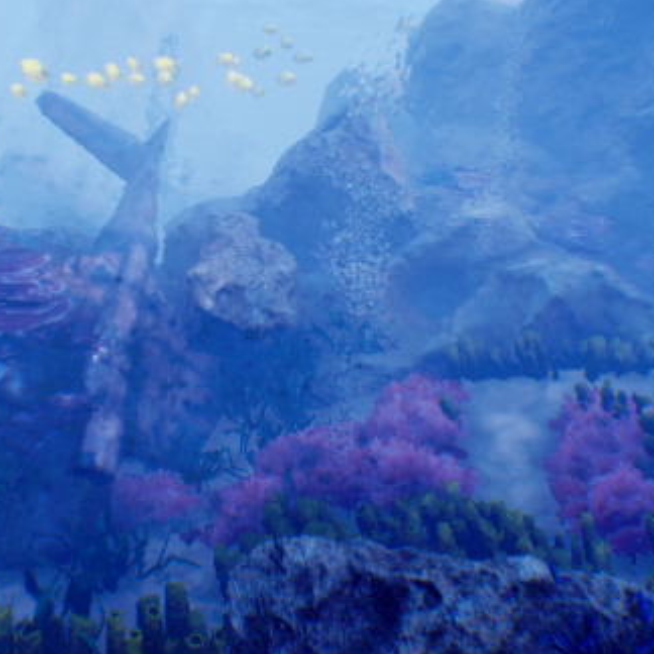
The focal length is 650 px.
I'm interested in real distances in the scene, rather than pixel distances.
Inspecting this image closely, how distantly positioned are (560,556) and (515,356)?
442cm

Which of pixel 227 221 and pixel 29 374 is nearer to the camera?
pixel 29 374

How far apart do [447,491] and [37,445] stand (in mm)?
4979

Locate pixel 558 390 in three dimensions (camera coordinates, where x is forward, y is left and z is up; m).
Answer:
(9.14, -2.99, -0.73)

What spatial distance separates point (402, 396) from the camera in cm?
908

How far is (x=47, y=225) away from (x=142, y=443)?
6015 millimetres

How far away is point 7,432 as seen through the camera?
829 cm

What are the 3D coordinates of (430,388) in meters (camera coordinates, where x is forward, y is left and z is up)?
(9.36, -1.38, -0.75)

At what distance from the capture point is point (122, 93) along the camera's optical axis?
129 feet

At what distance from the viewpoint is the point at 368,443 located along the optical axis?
25.9 feet

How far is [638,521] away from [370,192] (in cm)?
848

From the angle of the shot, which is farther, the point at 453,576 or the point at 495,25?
the point at 495,25

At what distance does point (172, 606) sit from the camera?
5377mm

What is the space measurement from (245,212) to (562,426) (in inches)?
312

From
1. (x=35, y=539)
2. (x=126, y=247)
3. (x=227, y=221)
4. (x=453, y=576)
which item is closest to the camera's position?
(x=453, y=576)

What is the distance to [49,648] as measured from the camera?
201 inches

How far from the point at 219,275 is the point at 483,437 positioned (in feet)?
14.3

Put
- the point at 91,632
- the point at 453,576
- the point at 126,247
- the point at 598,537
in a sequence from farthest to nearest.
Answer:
the point at 126,247, the point at 598,537, the point at 91,632, the point at 453,576

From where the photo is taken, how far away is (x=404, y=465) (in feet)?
25.3

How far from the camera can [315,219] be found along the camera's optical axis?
13.9 m

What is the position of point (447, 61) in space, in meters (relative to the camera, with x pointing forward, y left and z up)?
(16.69, -3.20, 7.16)

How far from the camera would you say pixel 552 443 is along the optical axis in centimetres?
831

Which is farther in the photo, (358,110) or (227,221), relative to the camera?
(358,110)
